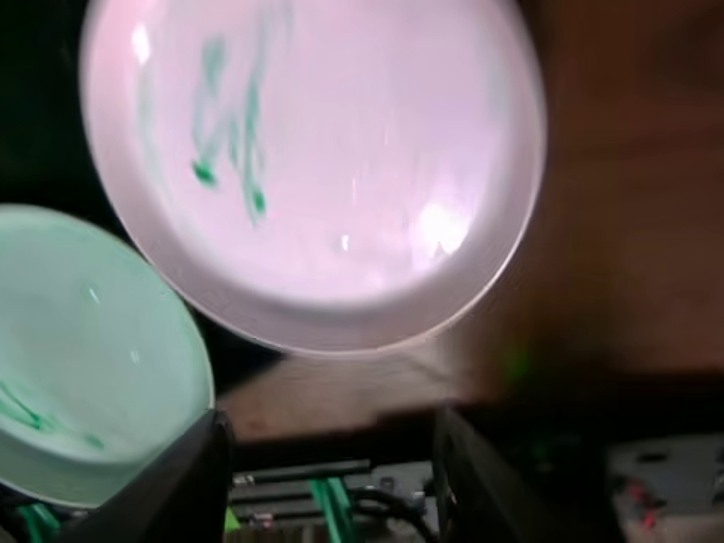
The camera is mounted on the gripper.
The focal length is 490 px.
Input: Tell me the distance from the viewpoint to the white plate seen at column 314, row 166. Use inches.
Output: It's about 9in away.
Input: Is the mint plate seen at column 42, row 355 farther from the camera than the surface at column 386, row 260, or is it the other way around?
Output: It would be the mint plate seen at column 42, row 355.
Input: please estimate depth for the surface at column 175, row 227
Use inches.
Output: Roughly 9in.
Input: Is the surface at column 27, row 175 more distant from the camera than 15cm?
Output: Yes
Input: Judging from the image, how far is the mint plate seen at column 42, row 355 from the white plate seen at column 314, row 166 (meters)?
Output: Roughly 0.20m in a straight line.
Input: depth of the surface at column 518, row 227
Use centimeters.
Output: The depth is 22cm.
